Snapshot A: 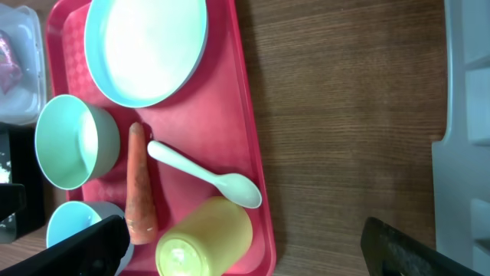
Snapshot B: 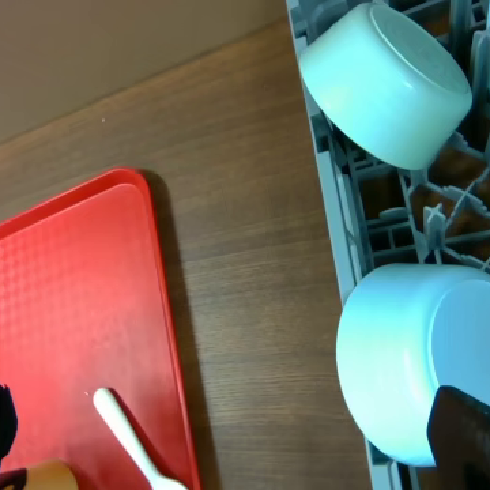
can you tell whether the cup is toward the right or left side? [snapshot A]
left
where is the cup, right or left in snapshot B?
right
